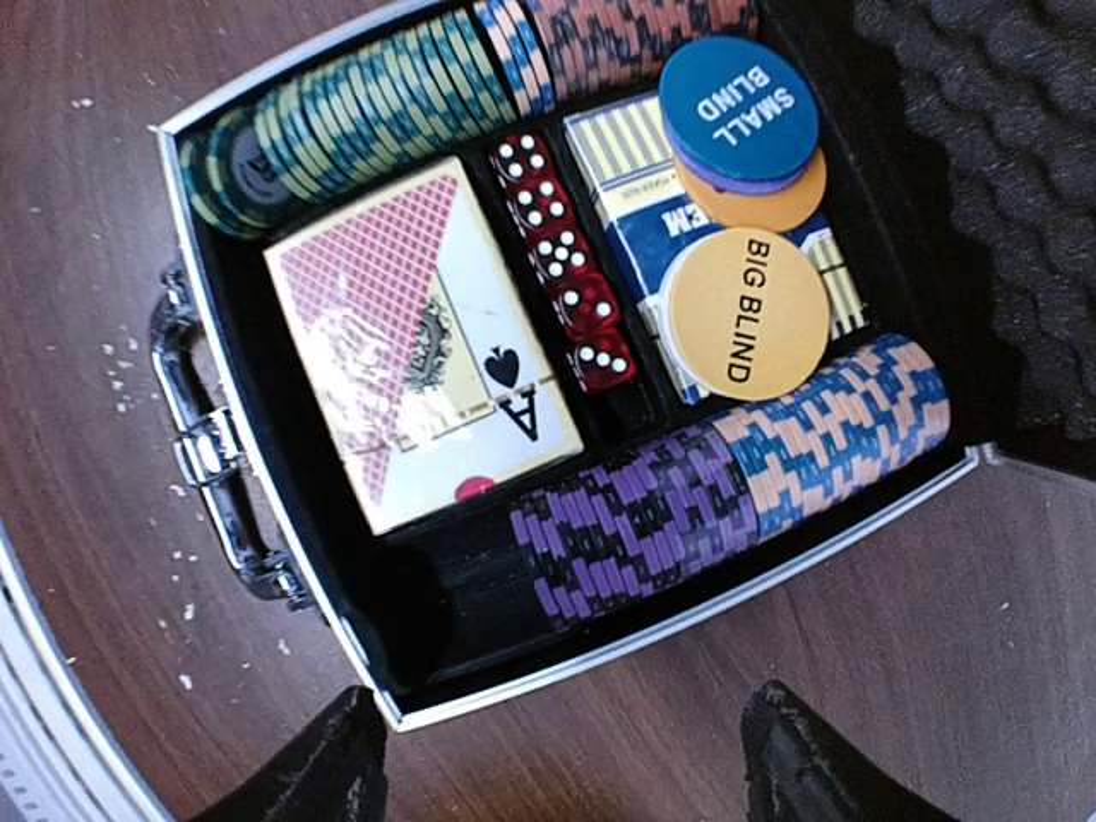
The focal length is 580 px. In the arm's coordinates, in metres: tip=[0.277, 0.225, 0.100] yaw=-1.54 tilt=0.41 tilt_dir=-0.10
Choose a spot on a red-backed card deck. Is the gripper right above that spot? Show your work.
Red-backed card deck: at (435, 386)
Spot straight below the gripper: (553, 621)
Error right in the image ≈ -0.030 m
Error up in the image ≈ 0.061 m
Image right, in the arm's axes = (cos(yaw), sin(yaw)) = (cos(-1.54), sin(-1.54)) = (0.031, -1.000)
Image up, in the arm's axes = (-sin(yaw), cos(yaw)) = (1.000, 0.031)
Move = error right × image right + error up × image up = -0.030 × (0.031, -1.000) + 0.061 × (1.000, 0.031) = (0.060, 0.032) m
Goal = tip + move = (0.277, 0.225) + (0.060, 0.032) = (0.337, 0.257) m
Length of the move = √(0.060² + 0.032²) = 0.068 m
Lined up (within 0.02 m)? 0.068 ≥ 0.02, so no
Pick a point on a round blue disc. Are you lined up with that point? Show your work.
Round blue disc: at (740, 112)
Spot straight below the gripper: (553, 621)
Error right in the image ≈ 0.054 m
Error up in the image ≈ 0.137 m
Image right, in the arm's axes = (cos(yaw), sin(yaw)) = (cos(-1.54), sin(-1.54)) = (0.031, -1.000)
Image up, in the arm's axes = (-sin(yaw), cos(yaw)) = (1.000, 0.031)
Move = error right × image right + error up × image up = 0.054 × (0.031, -1.000) + 0.137 × (1.000, 0.031) = (0.139, -0.050) m
Goal = tip + move = (0.277, 0.225) + (0.139, -0.050) = (0.416, 0.175) m
Length of the move = √(0.139² + (-0.050)²) = 0.148 m
Lined up (within 0.02 m)? 0.148 ≥ 0.02, so no
